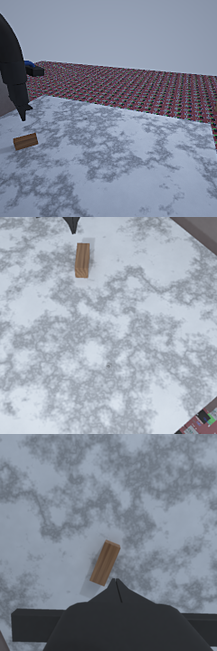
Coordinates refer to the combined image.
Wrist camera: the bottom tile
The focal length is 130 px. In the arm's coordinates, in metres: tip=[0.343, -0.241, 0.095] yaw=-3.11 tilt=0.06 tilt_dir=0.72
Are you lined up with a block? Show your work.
Block: at (105, 562)
Going straight down, the gripper lands at: (114, 557)
Gap right in the picture ≈ -0.016 m
Gap up in the picture ≈ -0.001 m
Picture right, in the arm's axes = (cos(yaw), sin(yaw)) = (cos(-3.11), sin(-3.11)) = (-1.000, -0.032)
Picture up, in the arm's axes = (-sin(yaw), cos(yaw)) = (0.032, -1.000)
Move = gap right × picture right + gap up × picture up = -0.016 × (-1.000, -0.032) + (-0.001) × (0.032, -1.000) = (0.016, 0.002) m
Target = tip + move = (0.343, -0.241) + (0.016, 0.002) = (0.359, -0.239) m
Length of the move = √(0.016² + 0.002²) = 0.016 m
Lined up (within 0.02 m)? 0.016 < 0.02, so yes
